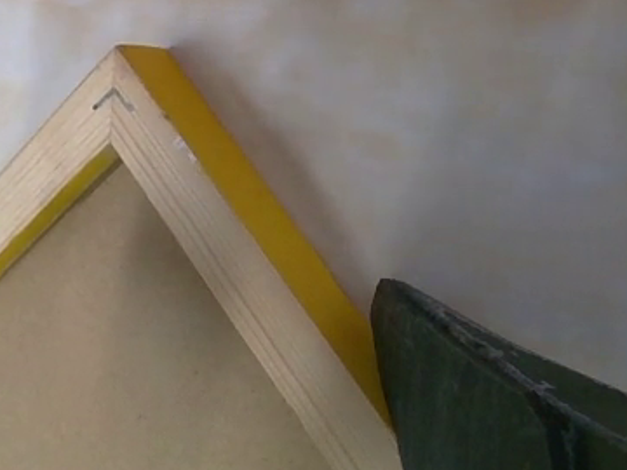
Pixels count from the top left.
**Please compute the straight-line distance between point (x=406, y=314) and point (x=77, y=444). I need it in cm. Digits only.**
10.3

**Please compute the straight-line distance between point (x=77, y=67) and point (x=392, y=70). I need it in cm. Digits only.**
7.8

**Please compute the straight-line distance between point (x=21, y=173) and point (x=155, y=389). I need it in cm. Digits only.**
6.1

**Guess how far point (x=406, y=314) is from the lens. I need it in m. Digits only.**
0.136

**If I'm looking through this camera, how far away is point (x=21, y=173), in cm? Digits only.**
17.1

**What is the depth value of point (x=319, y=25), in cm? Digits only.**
15.5

